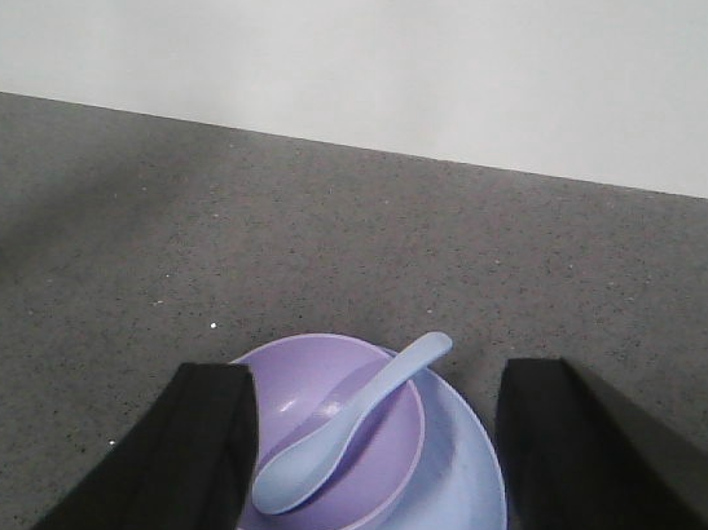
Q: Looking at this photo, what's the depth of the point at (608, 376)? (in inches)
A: It's 17.7 inches away.
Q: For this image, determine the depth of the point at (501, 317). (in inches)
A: Maybe 19.6 inches.
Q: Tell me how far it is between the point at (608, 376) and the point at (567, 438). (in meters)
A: Looks like 0.385 meters.
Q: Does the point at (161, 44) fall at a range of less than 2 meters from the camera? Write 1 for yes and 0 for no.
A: 1
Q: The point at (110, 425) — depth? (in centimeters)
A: 45.4 centimeters or so.
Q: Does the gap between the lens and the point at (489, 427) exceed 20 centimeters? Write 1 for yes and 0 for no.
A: 1
